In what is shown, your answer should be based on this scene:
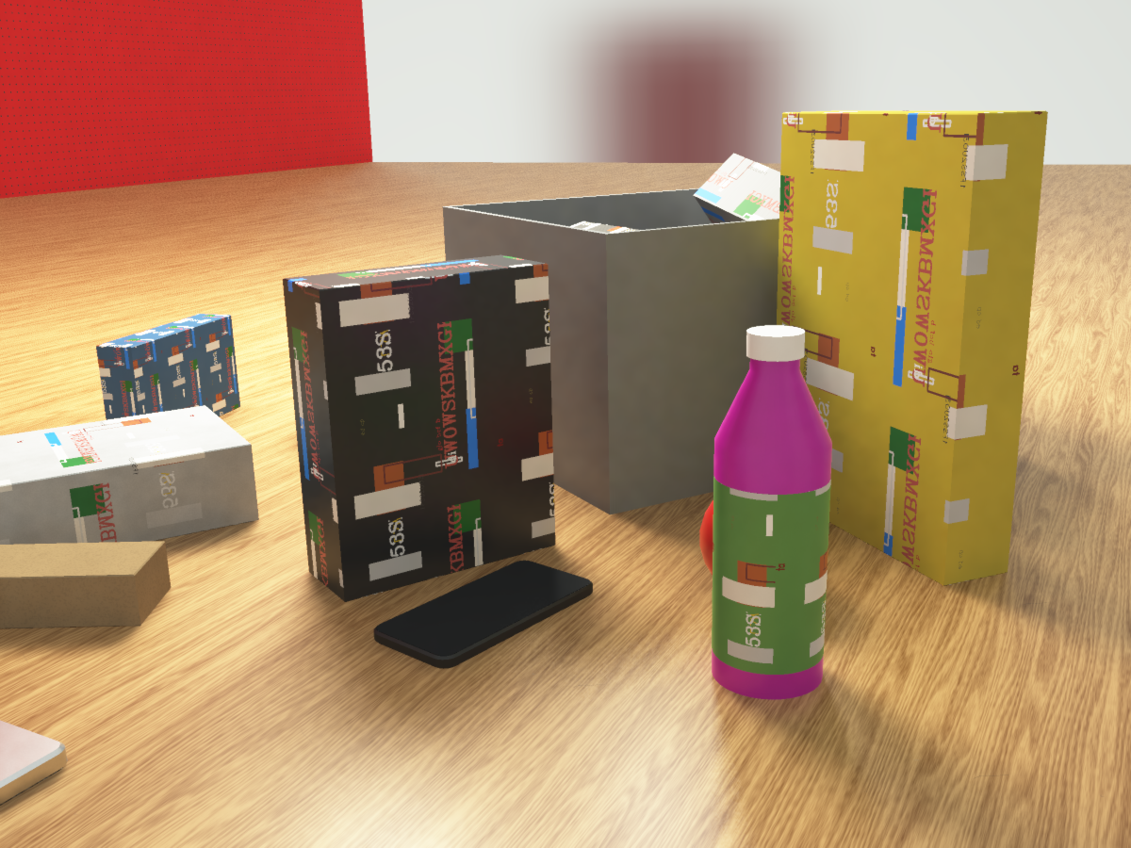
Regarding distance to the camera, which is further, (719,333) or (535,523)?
(719,333)

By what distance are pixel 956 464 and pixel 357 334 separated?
1.282 ft

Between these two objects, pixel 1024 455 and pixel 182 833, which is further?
pixel 1024 455

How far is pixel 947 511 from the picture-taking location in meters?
0.748

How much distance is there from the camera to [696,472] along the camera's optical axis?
0.941 m

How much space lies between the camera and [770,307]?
3.083ft

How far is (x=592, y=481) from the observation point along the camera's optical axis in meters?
0.924

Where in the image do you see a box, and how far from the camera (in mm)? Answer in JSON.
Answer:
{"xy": [171, 368], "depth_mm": 1137}

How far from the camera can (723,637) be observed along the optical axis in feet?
2.073

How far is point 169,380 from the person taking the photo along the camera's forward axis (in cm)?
113.5

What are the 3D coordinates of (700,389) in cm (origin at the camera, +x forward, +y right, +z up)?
(92.3, 10.9, 2.8)

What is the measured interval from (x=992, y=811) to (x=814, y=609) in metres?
0.137

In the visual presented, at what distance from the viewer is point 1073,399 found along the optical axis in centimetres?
121.0

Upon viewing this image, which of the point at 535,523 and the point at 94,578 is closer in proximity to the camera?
the point at 94,578

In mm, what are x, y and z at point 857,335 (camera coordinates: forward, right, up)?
(817, 207, 63)

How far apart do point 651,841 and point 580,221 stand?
770 mm

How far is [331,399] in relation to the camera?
2.369 ft

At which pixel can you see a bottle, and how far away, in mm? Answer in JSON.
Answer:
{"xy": [771, 527], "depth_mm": 598}

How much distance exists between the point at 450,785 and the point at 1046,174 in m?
4.313
